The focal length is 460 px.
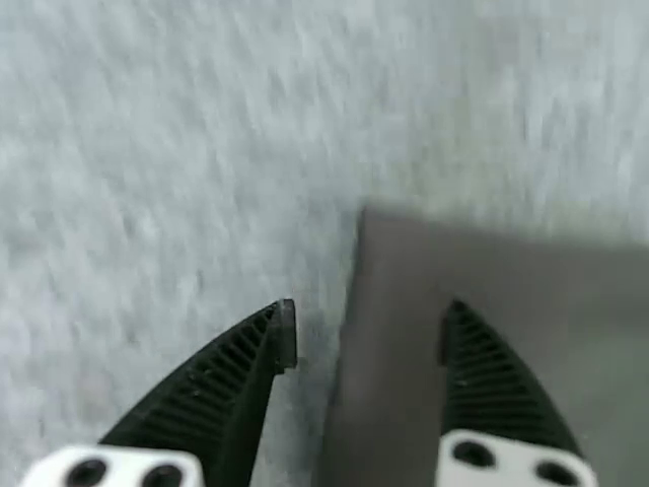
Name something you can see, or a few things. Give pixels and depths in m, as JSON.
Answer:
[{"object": "bare table cover", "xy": [182, 153], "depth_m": 0.137}, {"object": "dark shirt", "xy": [508, 303], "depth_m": 0.152}]

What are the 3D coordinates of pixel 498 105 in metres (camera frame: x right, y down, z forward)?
(0.062, -0.044, 0.156)

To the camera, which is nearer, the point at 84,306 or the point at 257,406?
the point at 257,406

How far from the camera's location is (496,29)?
0.152 meters

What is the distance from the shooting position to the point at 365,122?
0.482ft

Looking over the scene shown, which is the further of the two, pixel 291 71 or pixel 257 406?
pixel 291 71

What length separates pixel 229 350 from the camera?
106mm

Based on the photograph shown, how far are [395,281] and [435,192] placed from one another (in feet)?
0.109

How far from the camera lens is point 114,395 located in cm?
14.3

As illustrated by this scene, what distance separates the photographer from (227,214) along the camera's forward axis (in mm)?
142

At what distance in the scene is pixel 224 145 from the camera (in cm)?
13.9

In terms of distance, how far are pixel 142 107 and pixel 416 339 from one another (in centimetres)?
11.1

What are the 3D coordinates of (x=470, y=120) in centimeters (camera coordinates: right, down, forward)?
(5.2, -3.9, 15.4)

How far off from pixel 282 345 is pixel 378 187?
0.202ft

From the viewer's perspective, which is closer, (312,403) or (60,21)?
(60,21)

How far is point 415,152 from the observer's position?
0.499ft

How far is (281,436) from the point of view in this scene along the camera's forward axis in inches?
6.14

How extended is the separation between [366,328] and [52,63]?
0.122 meters
